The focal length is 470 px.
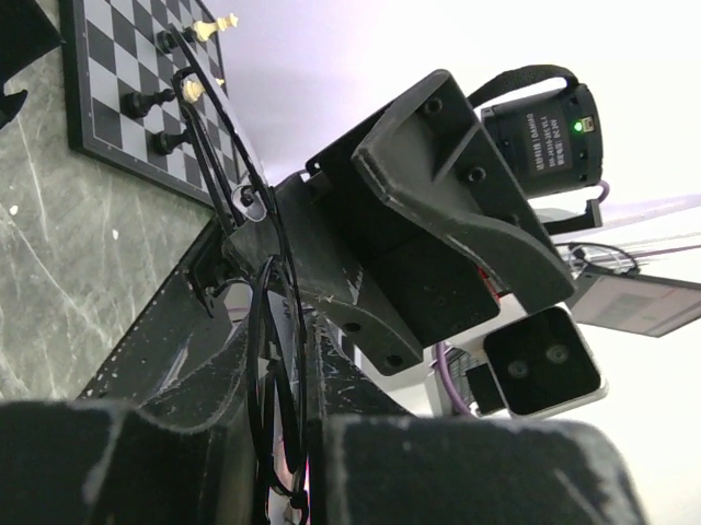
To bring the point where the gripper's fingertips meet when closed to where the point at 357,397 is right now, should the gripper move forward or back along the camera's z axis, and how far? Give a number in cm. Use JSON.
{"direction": "back", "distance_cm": 6.6}

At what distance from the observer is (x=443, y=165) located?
150 mm

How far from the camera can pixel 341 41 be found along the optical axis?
0.738 meters

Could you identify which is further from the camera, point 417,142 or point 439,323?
point 439,323

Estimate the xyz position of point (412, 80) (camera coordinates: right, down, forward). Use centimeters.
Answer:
(9.7, -29.0, 76.4)

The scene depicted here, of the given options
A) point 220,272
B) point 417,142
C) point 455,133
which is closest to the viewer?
point 417,142

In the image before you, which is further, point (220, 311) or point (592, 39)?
point (592, 39)

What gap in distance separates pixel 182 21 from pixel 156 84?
14.5 cm

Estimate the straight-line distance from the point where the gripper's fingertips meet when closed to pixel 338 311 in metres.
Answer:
0.028

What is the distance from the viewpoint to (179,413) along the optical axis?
6.9cm

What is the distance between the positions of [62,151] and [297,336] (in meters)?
0.334

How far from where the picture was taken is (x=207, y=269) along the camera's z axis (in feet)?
1.803

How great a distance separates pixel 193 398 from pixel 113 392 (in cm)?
33.6

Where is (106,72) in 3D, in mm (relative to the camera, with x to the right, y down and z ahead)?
(-212, -165, 393)

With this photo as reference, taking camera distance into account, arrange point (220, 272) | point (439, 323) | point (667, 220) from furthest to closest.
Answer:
point (667, 220), point (220, 272), point (439, 323)

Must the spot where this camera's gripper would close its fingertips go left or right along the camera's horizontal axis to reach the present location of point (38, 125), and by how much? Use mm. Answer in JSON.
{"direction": "left", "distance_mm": 213}

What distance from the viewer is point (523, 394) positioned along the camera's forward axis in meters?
0.225

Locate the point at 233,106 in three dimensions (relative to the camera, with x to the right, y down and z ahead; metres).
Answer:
(-0.200, -0.266, 0.793)

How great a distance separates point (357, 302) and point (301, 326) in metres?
0.055

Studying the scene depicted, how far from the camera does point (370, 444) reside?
0.032 metres

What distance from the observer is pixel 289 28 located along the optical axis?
731 mm

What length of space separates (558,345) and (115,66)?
41.6cm

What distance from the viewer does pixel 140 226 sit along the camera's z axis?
1.452ft

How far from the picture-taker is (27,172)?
31.4 cm

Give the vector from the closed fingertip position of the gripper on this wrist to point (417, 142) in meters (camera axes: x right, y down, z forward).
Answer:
(0.039, -0.055, 0.000)

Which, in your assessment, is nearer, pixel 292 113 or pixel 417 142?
pixel 417 142

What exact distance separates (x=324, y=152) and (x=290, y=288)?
71 mm
